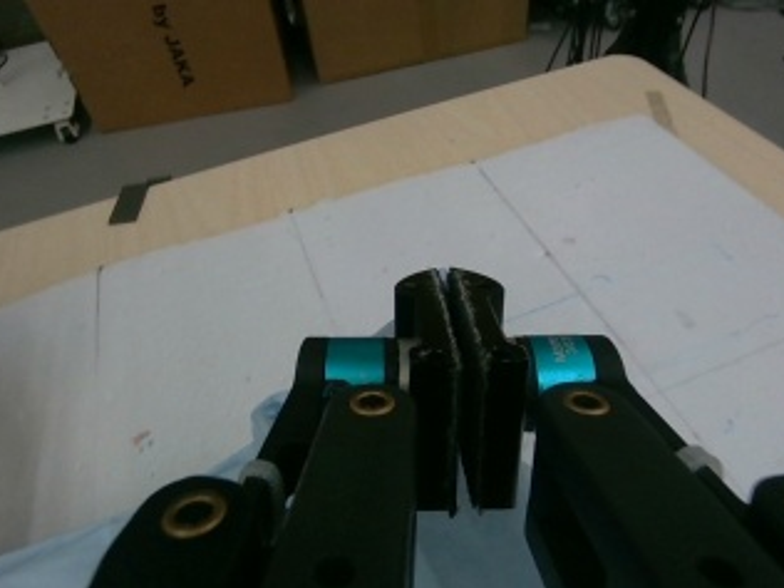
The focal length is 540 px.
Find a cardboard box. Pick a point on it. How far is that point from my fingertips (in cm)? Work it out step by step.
Where the fingertips would meet: pixel (432, 327), depth ≈ 11.2 cm
Cardboard box: pixel (167, 60), depth ≈ 158.8 cm
Forward = object depth - fingertip depth = 158.8 - 11.2 = 147.6 cm
Right of the fingertips ≈ -66.9 cm
Down from the fingertips ≈ -70.3 cm
Straight-line distance = sqrt(forward^2 + right^2 + down^2) = sqrt(147.6^2 + (-66.9)^2 + (-70.3)^2) = 176.6 cm
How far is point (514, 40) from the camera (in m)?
1.884
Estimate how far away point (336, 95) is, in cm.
176.5
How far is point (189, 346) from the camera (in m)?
0.285
